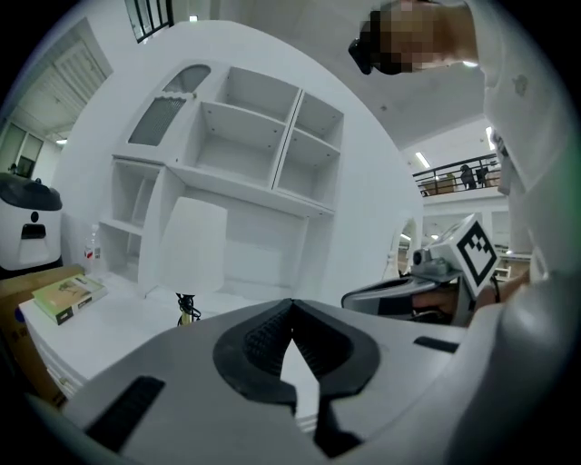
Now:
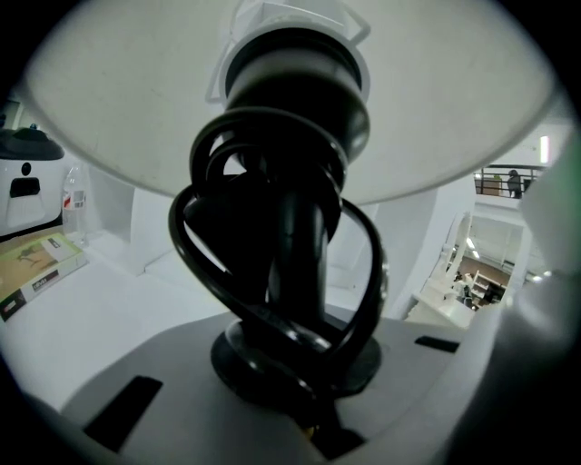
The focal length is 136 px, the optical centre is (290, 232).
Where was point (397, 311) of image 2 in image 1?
hidden
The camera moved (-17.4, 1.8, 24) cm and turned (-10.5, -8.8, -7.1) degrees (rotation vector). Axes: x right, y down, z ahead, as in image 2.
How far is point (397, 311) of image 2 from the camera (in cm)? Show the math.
In image 1: hidden, so can't triangulate
Depth ≈ 78.9 cm
